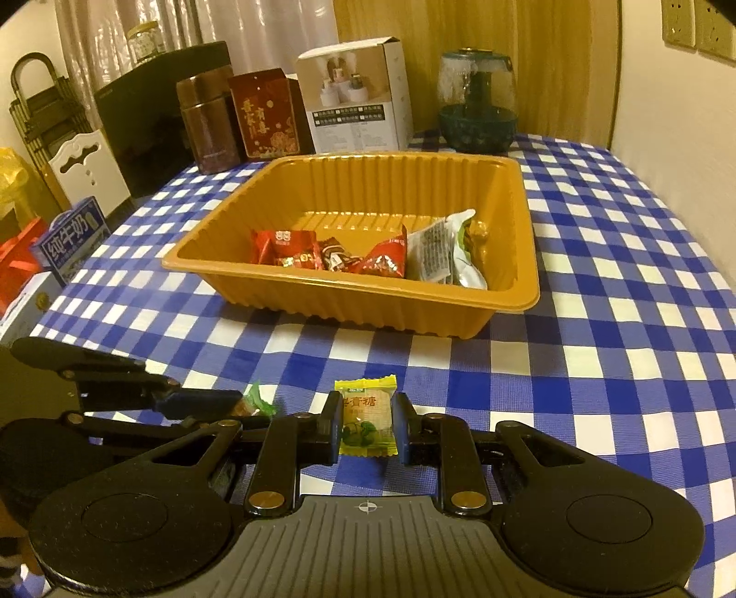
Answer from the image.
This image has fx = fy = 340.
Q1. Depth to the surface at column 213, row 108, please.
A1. About 46.5 centimetres.

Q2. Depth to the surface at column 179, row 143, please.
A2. About 69.2 centimetres.

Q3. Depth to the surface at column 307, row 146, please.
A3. About 53.2 centimetres.

